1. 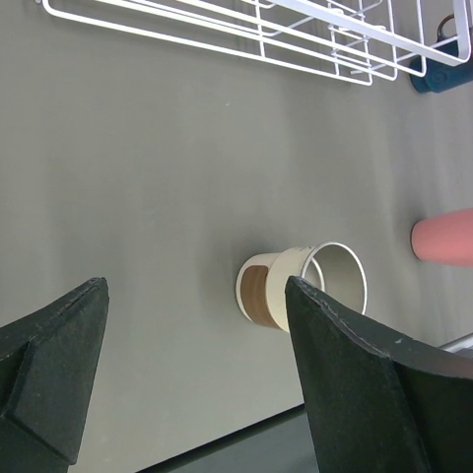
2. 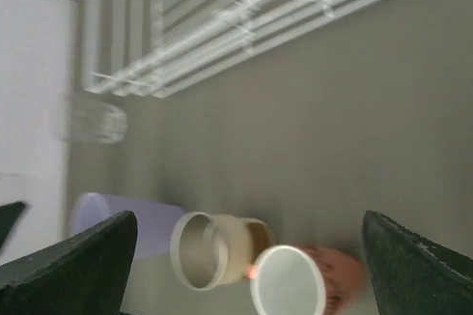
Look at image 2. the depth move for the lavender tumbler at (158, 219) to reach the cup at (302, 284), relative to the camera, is closer
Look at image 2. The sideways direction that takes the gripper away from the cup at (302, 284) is left.
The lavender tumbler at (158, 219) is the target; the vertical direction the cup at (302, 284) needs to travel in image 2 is up.
